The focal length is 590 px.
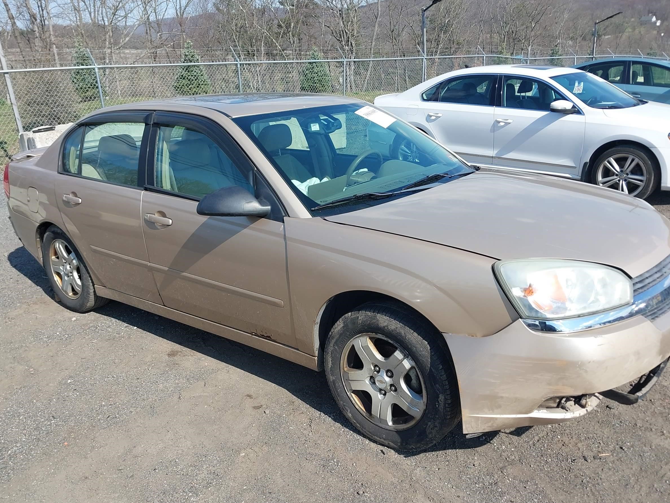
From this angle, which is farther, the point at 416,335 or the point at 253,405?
the point at 253,405

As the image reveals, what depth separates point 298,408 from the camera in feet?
11.1

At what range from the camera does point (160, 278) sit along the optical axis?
12.6 ft

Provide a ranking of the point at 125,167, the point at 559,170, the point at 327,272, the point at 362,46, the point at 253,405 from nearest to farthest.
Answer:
1. the point at 327,272
2. the point at 253,405
3. the point at 125,167
4. the point at 559,170
5. the point at 362,46

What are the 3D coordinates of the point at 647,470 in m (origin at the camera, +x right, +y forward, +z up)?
(1.44, 2.68, -1.01)

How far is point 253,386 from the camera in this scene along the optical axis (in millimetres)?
3647

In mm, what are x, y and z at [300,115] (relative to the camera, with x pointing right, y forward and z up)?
(-221, 3762, 869)

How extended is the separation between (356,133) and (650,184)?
4.71 m

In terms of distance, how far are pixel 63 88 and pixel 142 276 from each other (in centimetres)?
1242

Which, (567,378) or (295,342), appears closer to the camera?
(567,378)

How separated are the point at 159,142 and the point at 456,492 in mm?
2751

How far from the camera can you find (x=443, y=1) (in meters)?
33.7

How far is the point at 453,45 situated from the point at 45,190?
3340 cm

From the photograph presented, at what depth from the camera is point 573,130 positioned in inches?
284

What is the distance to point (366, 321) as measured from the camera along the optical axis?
111 inches

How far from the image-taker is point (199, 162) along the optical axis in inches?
142

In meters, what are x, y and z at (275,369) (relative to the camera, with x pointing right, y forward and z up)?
(-0.39, 3.84, -0.78)

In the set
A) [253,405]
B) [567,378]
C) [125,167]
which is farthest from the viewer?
[125,167]

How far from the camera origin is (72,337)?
14.7 feet

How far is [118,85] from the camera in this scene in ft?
54.9

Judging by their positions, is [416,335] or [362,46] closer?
[416,335]

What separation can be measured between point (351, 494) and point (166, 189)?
2179mm

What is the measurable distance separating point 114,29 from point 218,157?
30.6m
